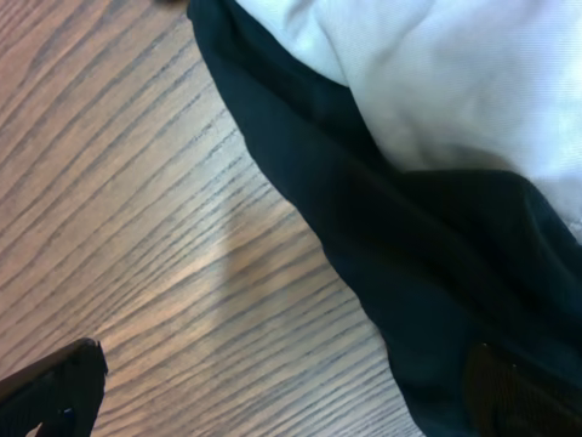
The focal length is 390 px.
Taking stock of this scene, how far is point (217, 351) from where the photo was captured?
0.19 metres

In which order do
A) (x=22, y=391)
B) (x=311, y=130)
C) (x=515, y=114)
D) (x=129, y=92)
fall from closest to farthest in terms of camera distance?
1. (x=22, y=391)
2. (x=515, y=114)
3. (x=311, y=130)
4. (x=129, y=92)

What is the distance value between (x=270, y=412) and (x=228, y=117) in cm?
14.1

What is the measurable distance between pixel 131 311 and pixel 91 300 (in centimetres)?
2.1

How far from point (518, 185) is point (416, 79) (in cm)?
3.8

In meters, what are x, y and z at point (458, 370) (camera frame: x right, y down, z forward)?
(0.058, 0.053, 0.137)

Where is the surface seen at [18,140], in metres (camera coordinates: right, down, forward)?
(-0.126, -0.036, 0.178)

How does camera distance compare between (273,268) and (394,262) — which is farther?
(273,268)

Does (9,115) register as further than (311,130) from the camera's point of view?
Yes

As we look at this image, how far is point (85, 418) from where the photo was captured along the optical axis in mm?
86

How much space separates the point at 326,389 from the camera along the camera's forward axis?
0.19 meters

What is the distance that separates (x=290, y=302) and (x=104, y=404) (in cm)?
11.3

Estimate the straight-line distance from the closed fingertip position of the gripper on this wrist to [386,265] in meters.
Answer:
0.05

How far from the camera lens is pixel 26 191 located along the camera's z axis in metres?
0.18

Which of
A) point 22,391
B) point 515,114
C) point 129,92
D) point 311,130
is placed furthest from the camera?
point 129,92

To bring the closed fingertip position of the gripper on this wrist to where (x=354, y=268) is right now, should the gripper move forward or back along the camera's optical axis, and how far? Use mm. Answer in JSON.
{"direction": "forward", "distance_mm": 40}

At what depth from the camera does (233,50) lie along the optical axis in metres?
0.13

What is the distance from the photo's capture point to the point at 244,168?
0.560 ft

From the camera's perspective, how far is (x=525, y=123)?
10.2 centimetres

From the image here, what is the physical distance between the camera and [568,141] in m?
0.10

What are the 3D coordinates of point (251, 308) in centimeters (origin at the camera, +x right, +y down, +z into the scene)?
(-1.8, 4.2, 18.2)

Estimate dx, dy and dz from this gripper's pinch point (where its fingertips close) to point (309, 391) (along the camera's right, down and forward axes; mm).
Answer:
(11, 48, 92)

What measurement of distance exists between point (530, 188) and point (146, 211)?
0.15 m

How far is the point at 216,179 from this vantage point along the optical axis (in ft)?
0.57

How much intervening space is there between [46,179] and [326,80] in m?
0.14

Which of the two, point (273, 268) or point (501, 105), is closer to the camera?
point (501, 105)

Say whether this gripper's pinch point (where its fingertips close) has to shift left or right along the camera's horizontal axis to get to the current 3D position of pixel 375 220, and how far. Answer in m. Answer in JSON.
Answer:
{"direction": "right", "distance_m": 0.028}
